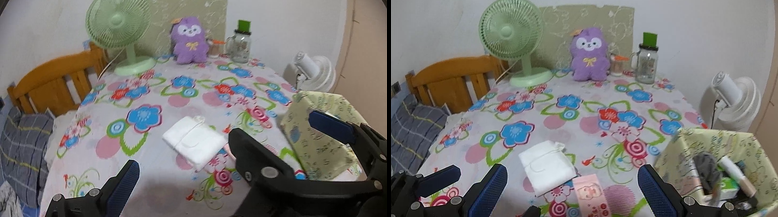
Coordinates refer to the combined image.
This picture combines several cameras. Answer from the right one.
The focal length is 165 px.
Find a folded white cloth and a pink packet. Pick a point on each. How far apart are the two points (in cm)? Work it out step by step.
Folded white cloth: at (547, 167), depth ≈ 24.5 cm
Pink packet: at (595, 203), depth ≈ 20.8 cm
Difference across the image ≈ 8.3 cm
Depth difference = 24.5 - 20.8 = 3.7 cm
Distance = √(difference across the image² + depth difference²) = √(8.3² + 3.7²) = 9.1 cm
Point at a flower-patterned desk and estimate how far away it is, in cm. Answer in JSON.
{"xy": [547, 124], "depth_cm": 37.8}
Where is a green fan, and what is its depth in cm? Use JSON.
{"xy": [512, 33], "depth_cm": 41.2}
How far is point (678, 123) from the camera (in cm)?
35.6
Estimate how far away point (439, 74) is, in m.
0.72
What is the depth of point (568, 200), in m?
0.22
